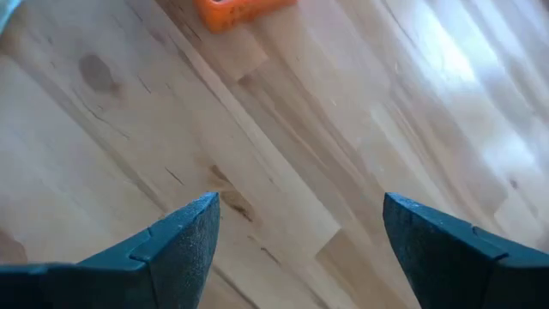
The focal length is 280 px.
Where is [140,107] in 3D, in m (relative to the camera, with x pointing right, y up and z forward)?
(-0.097, 0.034, 0.194)

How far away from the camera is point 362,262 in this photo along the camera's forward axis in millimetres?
234

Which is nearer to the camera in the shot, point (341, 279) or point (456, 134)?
point (341, 279)

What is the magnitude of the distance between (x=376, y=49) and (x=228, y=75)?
14.2 centimetres

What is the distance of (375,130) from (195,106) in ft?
0.51

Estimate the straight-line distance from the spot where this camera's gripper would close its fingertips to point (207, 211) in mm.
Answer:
38

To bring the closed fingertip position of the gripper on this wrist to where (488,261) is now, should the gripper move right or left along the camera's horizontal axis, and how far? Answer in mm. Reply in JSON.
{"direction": "right", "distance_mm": 35}

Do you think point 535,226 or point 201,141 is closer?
point 201,141

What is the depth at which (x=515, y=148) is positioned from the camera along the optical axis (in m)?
0.30

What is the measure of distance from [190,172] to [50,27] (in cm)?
13.2

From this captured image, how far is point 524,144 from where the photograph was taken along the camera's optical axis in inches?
12.06

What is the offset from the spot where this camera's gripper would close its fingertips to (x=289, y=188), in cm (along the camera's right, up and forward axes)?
(-0.2, -0.7, 11.2)

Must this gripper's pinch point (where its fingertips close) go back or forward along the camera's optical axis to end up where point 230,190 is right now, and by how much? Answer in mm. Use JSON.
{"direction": "forward", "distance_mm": 98}

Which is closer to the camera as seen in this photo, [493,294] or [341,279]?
[493,294]

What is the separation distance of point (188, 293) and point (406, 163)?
231 millimetres

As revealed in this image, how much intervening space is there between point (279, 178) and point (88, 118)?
0.14 metres

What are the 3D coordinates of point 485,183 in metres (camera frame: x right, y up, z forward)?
(0.213, -0.028, 0.284)

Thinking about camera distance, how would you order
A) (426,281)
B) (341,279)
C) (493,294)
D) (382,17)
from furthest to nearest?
(382,17) > (341,279) > (426,281) > (493,294)

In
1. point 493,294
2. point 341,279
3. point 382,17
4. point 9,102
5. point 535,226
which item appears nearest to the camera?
point 493,294

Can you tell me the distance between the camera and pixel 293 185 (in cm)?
22.2

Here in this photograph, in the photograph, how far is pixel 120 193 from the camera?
0.609 ft

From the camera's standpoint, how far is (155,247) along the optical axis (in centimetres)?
6.4

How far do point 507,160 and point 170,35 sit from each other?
351 mm

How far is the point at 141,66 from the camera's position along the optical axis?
0.647 ft

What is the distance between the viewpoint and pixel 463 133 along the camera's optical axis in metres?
0.28

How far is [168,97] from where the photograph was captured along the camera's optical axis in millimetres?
201

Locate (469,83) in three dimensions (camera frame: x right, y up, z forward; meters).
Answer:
(0.202, 0.076, 0.291)
